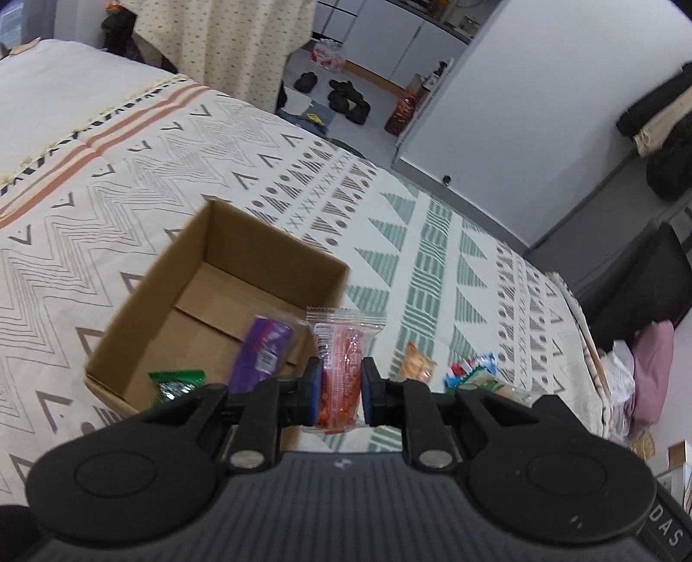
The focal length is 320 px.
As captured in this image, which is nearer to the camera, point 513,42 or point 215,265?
point 215,265

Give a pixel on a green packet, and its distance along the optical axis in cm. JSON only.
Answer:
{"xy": [175, 385], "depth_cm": 22.8}

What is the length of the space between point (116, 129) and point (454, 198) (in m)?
1.482

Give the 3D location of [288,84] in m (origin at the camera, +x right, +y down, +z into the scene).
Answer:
(-0.321, -1.233, 1.643)

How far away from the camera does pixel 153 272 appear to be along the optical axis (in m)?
0.220

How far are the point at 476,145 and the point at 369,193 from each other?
108.7 cm

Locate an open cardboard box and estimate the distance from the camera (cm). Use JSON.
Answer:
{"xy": [182, 276], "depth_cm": 28.9}

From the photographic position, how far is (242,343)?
28.8cm

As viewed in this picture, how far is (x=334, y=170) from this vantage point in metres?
0.558

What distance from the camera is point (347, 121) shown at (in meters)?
1.632

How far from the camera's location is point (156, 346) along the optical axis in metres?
0.268

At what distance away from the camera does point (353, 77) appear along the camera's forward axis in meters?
2.103

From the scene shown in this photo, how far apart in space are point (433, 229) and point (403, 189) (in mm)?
102

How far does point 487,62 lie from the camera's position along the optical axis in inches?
39.59

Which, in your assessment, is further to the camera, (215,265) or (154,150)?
(154,150)

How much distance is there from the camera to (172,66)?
62.2 centimetres

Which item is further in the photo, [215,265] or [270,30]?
[270,30]

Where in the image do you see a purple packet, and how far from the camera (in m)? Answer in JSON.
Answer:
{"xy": [262, 352], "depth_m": 0.277}

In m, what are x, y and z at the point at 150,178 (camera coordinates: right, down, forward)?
(-0.273, -0.156, 0.380)

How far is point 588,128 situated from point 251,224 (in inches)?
61.76

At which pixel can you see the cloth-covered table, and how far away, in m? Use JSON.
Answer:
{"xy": [433, 242], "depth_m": 0.550}
